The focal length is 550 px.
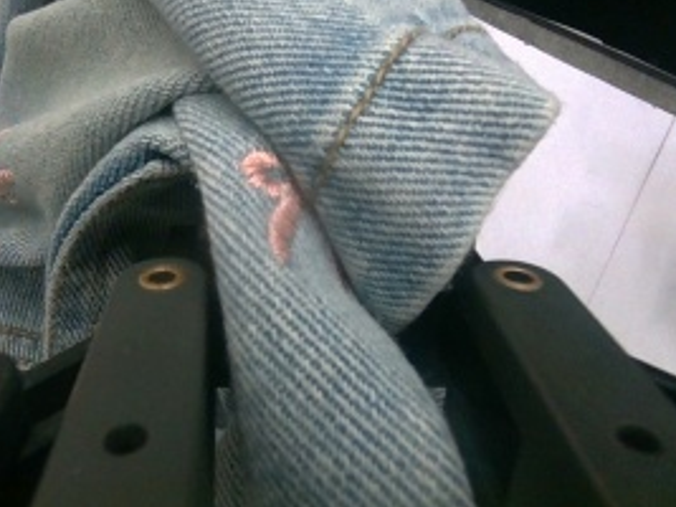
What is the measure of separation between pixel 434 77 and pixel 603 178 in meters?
0.453

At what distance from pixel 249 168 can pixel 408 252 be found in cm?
2.5

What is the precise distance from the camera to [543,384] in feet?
0.208

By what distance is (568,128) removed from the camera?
19.68 inches

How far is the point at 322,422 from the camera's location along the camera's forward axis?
65 mm

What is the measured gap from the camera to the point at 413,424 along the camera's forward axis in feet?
0.216

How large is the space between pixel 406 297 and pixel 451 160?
20 mm

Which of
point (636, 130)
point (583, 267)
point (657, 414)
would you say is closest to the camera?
point (657, 414)

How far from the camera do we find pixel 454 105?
0.250 feet

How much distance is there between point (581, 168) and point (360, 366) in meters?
0.464

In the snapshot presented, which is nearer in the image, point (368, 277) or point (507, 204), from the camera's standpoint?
point (368, 277)

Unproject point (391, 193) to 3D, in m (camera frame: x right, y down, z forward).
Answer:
(0.007, -0.008, 0.076)

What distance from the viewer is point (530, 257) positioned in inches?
17.08

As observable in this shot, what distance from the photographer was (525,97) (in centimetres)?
7.8

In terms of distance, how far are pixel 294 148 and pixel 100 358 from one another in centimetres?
3.8

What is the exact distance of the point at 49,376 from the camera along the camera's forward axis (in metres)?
0.070

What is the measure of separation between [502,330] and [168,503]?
1.79 inches

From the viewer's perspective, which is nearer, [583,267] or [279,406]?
[279,406]

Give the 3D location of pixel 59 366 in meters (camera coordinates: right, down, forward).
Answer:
(-0.039, 0.016, 0.072)

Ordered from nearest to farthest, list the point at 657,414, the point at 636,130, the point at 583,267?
the point at 657,414, the point at 583,267, the point at 636,130

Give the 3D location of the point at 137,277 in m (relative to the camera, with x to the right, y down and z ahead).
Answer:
(-0.029, 0.004, 0.078)

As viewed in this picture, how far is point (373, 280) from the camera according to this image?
0.261ft
